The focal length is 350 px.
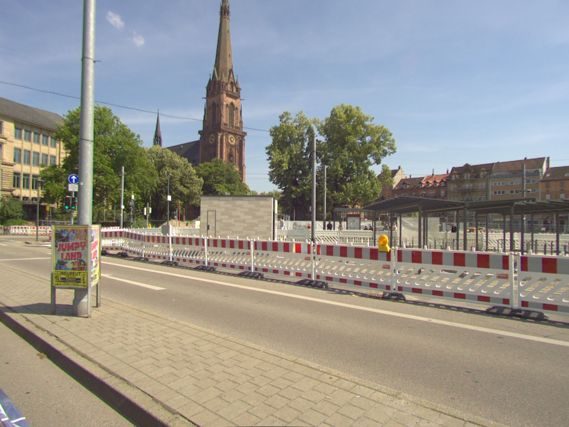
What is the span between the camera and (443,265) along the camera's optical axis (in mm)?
7180

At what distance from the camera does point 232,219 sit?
698 inches

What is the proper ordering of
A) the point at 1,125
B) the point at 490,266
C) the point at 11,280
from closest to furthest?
the point at 490,266 < the point at 11,280 < the point at 1,125

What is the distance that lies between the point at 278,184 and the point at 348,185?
11754mm

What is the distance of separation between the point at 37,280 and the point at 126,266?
4.61 metres

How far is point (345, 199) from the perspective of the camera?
54.7 m

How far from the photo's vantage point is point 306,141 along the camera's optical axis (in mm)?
65960

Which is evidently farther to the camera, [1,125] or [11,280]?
[1,125]

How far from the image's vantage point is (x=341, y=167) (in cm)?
5762

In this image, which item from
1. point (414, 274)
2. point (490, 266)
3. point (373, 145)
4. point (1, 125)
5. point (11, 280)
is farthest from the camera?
point (1, 125)

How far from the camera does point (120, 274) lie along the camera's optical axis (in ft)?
33.2

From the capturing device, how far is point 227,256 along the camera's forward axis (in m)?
17.7

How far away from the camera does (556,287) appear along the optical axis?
10.5 m

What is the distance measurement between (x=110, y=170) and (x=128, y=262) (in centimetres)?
4778

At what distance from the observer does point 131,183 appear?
58746mm

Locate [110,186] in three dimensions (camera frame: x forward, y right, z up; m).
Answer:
(54.51, -27.18, 4.15)

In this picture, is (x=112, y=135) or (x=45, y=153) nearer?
(x=112, y=135)

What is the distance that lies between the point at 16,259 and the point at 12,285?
8926 millimetres

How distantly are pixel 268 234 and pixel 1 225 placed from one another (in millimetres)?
51019

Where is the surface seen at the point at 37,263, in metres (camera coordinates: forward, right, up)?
(12.77, -9.14, -1.79)

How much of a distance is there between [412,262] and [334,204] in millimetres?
46816

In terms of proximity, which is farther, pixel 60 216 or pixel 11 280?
pixel 60 216

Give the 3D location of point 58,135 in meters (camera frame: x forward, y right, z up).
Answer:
(57.30, -37.38, 12.63)
